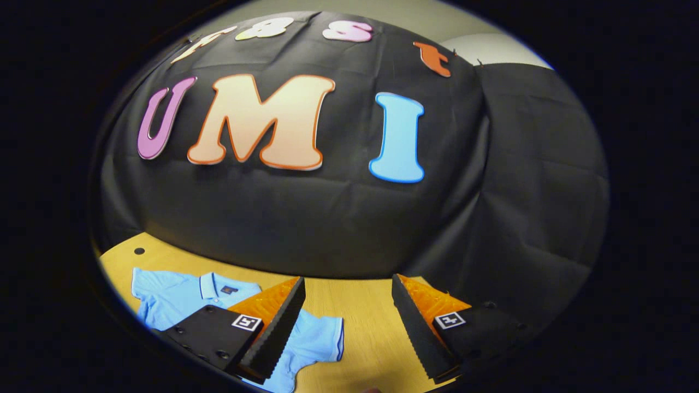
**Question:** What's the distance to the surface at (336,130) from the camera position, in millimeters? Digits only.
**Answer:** 405

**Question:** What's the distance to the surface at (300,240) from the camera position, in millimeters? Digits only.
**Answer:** 446

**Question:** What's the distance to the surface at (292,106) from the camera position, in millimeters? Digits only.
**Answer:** 362

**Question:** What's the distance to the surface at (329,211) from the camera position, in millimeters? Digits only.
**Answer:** 442

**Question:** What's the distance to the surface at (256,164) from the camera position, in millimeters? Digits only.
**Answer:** 367

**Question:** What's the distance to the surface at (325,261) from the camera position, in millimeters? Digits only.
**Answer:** 481

